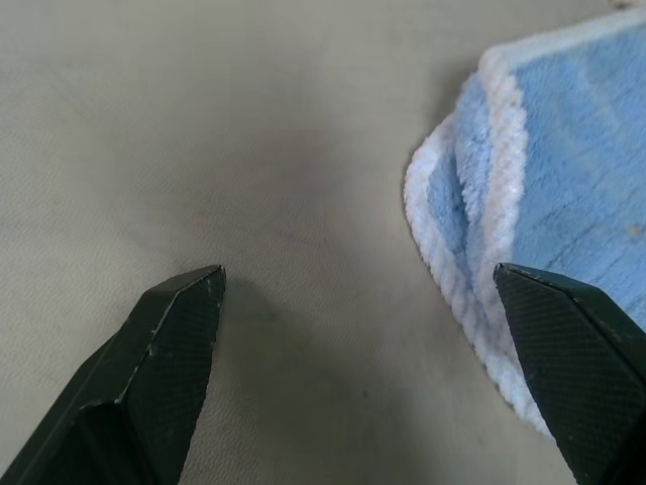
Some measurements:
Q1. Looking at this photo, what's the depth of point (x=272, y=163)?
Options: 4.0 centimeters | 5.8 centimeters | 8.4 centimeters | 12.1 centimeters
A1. 12.1 centimeters

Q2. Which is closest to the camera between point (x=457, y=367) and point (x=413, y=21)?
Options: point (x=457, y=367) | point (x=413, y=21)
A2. point (x=457, y=367)

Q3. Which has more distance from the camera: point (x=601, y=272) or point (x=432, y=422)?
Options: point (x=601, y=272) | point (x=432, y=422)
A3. point (x=601, y=272)

